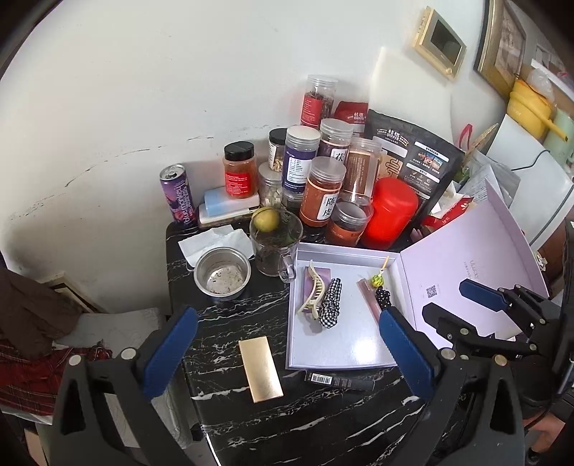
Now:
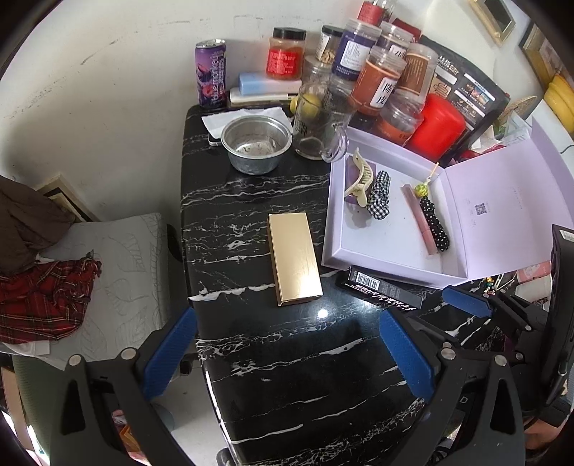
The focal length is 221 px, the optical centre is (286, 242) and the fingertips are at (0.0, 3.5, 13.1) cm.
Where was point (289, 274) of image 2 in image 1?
[258, 383]
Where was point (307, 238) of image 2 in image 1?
[269, 357]
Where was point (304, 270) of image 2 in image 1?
[268, 380]
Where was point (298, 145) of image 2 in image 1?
[261, 263]
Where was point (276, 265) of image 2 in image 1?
[248, 377]
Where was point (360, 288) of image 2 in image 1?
[317, 383]
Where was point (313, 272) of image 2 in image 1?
[275, 381]
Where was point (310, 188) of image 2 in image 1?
[273, 305]
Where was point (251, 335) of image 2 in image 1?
[238, 421]
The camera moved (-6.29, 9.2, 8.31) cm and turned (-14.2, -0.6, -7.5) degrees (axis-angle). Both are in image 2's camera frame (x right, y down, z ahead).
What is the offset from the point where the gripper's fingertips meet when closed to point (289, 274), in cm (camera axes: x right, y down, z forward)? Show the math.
Same point in image 1: (258, 383)
Lens distortion: too large to triangulate
Depth by eye ≈ 22.6 cm
Right of the camera = (x − centre x) × depth ÷ focal length = (289 − 286) × 22.6 ÷ 221 = 0.3 cm
Down from the camera = (y − centre y) × depth ÷ focal length = (274 − 242) × 22.6 ÷ 221 = 3.3 cm
From the fingertips = (right, down, depth) − fingertips = (0.3, 3.3, 22.6) − (0.0, 3.5, 13.1) = (0.3, -0.2, 9.5) cm
Would the fingertips close on that exact spot? no
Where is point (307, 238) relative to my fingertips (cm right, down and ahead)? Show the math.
Same point in image 1: (269, 357)
Lens distortion: too large to triangulate
Depth by eye ≈ 24.4 cm
Right of the camera = (x − centre x) × depth ÷ focal length = (307 − 286) × 24.4 ÷ 221 = 2.3 cm
Down from the camera = (y − centre y) × depth ÷ focal length = (238 − 242) × 24.4 ÷ 221 = -0.4 cm
From the fingertips = (right, down, depth) − fingertips = (2.3, -0.4, 24.4) − (0.0, 3.5, 13.1) = (2.3, -3.9, 11.3) cm
Would the fingertips close on that exact spot? no
